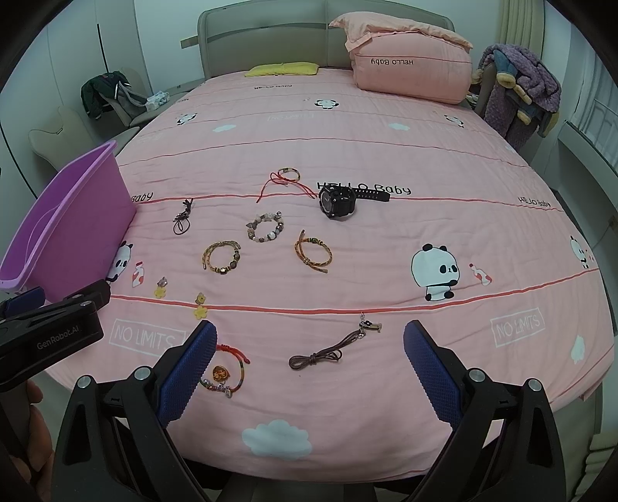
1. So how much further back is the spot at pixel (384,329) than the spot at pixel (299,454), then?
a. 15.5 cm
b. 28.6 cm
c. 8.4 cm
c
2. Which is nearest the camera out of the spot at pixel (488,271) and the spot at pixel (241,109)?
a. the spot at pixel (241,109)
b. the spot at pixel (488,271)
b
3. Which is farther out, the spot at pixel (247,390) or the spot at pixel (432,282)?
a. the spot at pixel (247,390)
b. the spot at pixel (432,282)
b
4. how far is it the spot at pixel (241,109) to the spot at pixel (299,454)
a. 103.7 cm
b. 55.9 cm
a
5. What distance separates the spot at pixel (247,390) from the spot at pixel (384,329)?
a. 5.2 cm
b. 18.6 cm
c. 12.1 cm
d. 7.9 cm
b
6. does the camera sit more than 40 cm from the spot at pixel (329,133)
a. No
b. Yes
b
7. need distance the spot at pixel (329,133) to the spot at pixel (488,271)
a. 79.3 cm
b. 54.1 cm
b
